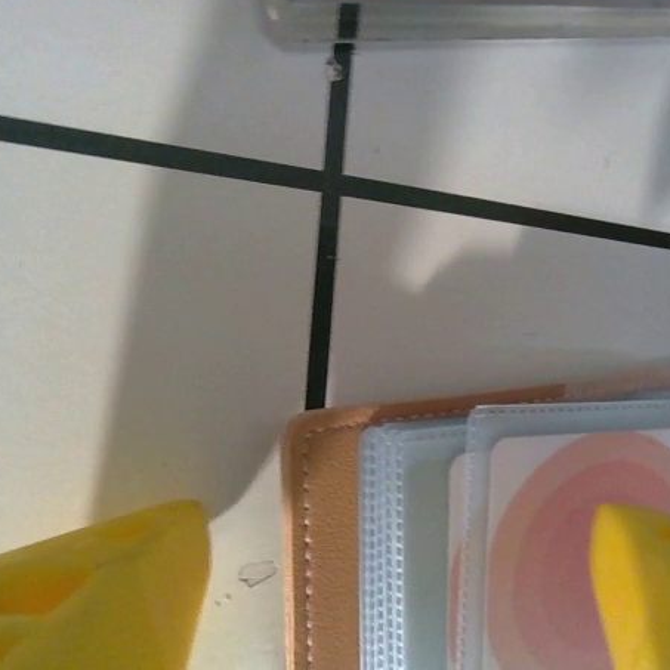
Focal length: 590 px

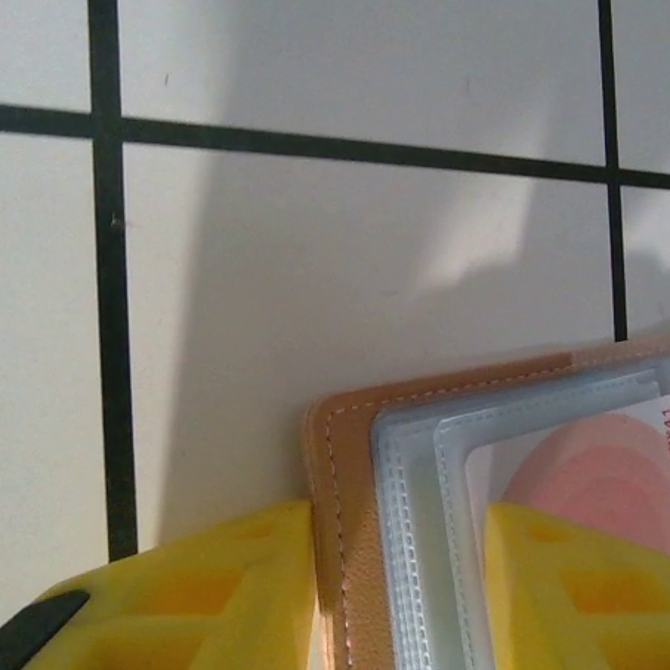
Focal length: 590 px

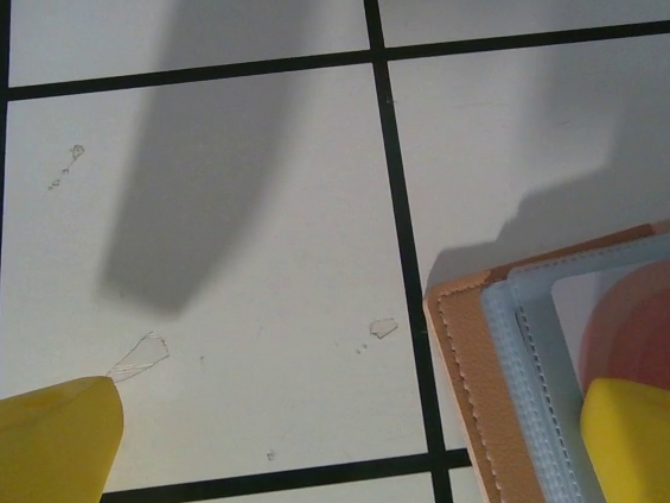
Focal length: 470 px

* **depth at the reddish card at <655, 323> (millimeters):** 98
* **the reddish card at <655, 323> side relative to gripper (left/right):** right
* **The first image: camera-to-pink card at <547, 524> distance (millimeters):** 109
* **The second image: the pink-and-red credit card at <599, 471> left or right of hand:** right
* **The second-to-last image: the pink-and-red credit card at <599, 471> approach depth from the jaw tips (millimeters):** 14
